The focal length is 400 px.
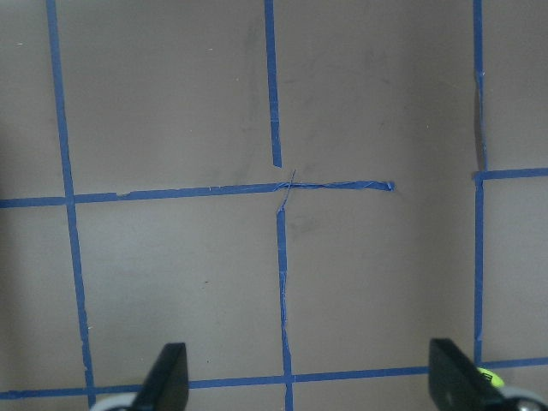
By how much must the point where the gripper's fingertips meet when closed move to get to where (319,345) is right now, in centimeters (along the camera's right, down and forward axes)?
(4.3, 11.7, 33.6)

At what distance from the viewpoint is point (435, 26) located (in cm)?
45.5

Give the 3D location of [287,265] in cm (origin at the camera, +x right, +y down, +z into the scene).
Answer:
(1.4, 7.2, 48.4)

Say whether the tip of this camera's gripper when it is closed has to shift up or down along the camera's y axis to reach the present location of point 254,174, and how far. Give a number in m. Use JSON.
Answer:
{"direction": "up", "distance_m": 0.095}

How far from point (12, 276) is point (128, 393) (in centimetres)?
20.2

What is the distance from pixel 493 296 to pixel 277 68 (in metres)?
0.383

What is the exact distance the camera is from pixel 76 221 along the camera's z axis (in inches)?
18.62

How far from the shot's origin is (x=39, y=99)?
1.494ft

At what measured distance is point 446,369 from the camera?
0.130m

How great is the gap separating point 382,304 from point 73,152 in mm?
412

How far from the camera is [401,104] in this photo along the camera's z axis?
46.4 centimetres

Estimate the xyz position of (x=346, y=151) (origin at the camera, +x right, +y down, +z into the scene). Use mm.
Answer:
(83, -63, 469)

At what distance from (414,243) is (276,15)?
1.023ft

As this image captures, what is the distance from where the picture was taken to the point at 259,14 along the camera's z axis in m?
0.450

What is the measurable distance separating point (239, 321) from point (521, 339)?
1.172 ft

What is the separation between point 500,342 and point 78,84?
59.9 cm

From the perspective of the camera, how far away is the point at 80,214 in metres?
0.472

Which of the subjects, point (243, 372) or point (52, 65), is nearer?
point (52, 65)

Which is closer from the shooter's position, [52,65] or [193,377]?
[52,65]

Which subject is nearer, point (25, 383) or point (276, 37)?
point (276, 37)

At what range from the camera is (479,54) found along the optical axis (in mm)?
459

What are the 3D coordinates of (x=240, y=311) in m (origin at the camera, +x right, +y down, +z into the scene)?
(-0.044, 0.130, 0.489)

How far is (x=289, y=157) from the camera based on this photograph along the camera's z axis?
1.538 feet

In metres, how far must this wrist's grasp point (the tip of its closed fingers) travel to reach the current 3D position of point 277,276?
0.327

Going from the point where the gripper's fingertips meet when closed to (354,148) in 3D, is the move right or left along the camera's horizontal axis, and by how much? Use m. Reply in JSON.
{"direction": "right", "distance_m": 0.080}
